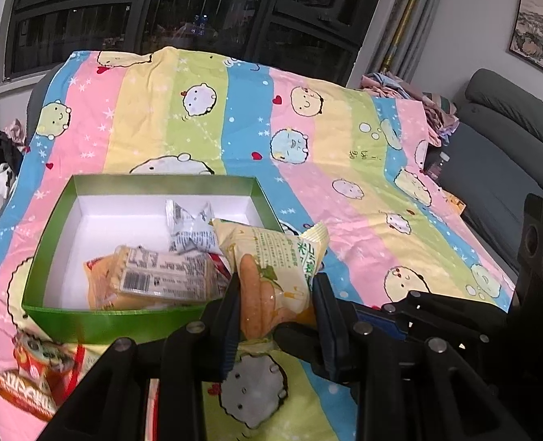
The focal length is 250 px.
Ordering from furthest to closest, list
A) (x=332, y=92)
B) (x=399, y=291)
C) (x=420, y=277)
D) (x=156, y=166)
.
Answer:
(x=332, y=92), (x=156, y=166), (x=420, y=277), (x=399, y=291)

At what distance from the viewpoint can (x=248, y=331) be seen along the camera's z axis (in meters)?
0.10

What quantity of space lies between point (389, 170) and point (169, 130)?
2.040 ft

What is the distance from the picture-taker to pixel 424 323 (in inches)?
4.19

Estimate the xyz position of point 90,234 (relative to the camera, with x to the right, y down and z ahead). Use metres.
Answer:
(-0.251, 0.020, 0.279)

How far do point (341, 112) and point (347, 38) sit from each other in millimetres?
943

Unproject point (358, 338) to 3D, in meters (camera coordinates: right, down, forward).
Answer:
(0.028, 0.039, 0.072)

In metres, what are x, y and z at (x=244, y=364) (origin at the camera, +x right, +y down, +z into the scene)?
(-0.029, 0.145, 0.220)

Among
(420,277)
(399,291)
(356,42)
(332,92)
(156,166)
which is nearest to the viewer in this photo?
(399,291)

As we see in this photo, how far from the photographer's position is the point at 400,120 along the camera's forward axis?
730 millimetres

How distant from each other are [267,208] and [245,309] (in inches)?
8.73

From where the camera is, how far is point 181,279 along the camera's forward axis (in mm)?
227

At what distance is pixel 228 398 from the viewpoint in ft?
0.61

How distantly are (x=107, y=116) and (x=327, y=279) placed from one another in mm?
512

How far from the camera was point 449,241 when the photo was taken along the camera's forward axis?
51.5cm

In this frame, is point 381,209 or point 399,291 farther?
point 381,209

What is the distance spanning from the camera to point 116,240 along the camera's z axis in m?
0.29

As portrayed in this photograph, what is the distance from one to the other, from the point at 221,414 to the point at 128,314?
0.401 feet

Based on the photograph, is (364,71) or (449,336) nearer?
(449,336)

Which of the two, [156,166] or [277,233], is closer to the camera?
[277,233]

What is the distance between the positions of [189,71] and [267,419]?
614mm

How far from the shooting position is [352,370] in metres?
0.07

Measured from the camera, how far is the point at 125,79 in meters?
0.39
